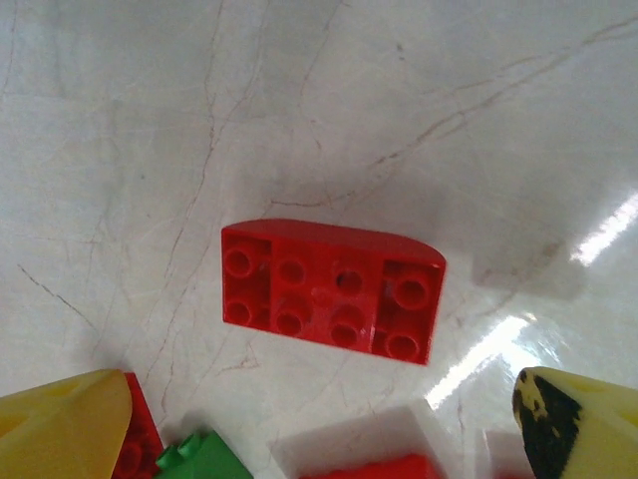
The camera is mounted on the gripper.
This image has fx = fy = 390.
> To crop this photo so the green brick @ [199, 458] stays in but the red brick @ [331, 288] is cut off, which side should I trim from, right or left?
right
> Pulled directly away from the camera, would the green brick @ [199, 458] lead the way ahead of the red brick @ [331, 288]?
yes
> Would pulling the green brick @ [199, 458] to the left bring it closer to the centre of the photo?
no
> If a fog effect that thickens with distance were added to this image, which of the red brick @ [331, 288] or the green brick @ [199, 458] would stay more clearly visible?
the red brick
